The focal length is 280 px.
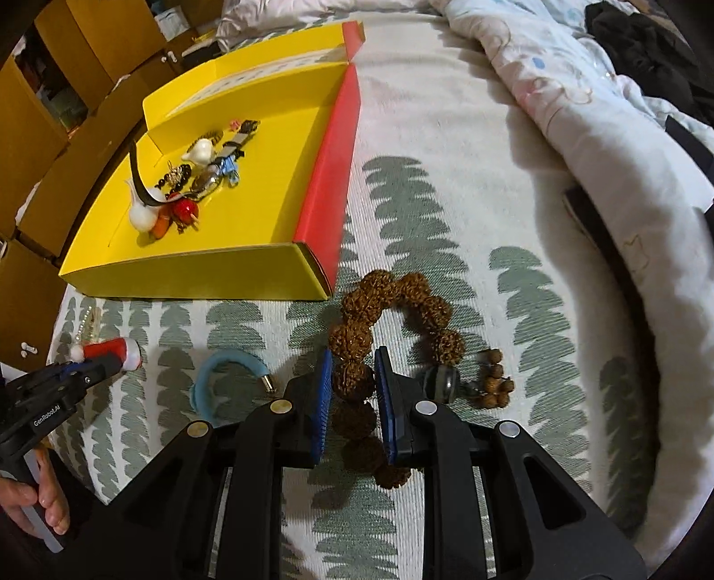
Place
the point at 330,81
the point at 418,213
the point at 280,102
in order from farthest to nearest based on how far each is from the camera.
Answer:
the point at 280,102
the point at 330,81
the point at 418,213

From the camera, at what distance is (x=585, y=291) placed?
15.2 centimetres

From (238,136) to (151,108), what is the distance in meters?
0.228

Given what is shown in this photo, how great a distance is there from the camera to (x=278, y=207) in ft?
0.660

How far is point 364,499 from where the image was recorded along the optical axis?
4.73 inches

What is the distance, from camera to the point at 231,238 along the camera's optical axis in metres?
0.196

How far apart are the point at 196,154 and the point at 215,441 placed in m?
0.276

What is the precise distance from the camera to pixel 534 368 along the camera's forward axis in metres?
0.132

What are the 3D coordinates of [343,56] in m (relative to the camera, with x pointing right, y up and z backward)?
(-0.012, 0.294, -0.264)

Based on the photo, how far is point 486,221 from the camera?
17.8 centimetres

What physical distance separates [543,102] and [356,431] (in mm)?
312

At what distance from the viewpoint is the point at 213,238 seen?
201 mm

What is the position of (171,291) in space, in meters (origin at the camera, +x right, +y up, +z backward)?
(-0.136, -0.003, -0.176)

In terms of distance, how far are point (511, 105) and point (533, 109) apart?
0.039 m

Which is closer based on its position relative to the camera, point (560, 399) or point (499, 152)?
point (560, 399)

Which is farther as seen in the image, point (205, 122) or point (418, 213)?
point (205, 122)

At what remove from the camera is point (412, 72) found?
11.22 inches

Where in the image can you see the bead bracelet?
(393, 312)
